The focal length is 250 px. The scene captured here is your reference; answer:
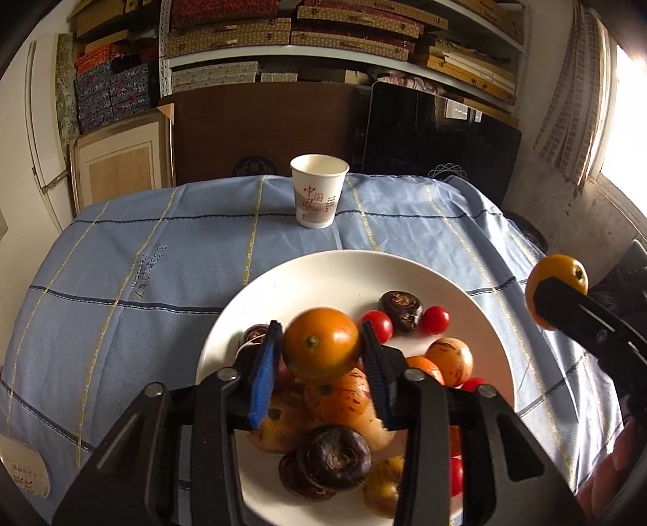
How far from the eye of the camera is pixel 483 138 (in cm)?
97.6

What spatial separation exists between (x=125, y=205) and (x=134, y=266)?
190mm

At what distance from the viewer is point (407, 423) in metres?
0.064

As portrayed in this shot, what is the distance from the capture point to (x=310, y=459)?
0.337 feet

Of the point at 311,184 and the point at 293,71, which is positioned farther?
the point at 293,71

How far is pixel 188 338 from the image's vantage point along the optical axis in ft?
0.652

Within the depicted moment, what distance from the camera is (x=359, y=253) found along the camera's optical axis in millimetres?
250

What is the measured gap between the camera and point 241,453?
121 millimetres

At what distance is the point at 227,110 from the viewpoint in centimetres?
86.5

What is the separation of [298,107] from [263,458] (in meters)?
1.132

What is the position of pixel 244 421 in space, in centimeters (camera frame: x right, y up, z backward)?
(-2.4, -4.8, -6.4)

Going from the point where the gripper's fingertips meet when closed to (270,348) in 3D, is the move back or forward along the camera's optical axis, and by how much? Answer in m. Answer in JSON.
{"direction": "back", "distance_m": 0.032}

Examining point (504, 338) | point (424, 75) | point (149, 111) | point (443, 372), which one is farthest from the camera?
point (424, 75)

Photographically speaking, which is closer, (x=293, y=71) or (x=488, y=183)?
(x=293, y=71)

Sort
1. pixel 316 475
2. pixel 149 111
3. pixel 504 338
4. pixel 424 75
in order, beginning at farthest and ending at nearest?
pixel 424 75
pixel 149 111
pixel 504 338
pixel 316 475

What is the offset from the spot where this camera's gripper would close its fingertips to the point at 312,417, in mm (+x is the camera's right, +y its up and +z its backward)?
(-4, -57, -1)

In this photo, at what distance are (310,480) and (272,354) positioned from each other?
8.2 centimetres

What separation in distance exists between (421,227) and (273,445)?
0.351m

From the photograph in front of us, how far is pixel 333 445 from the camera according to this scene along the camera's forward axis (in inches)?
4.30

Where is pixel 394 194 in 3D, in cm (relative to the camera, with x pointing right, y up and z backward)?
(13.3, 12.9, -41.9)

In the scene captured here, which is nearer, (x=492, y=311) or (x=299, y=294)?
(x=299, y=294)

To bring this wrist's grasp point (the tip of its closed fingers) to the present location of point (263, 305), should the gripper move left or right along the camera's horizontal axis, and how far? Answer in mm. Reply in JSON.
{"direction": "left", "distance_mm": 48}

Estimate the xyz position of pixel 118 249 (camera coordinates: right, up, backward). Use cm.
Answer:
(-28.8, 2.5, -26.8)

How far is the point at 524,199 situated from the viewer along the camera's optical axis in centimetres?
110.2

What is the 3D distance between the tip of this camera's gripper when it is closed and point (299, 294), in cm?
9.9

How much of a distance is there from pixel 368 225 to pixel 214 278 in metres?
0.219

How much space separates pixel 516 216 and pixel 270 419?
162.3 centimetres
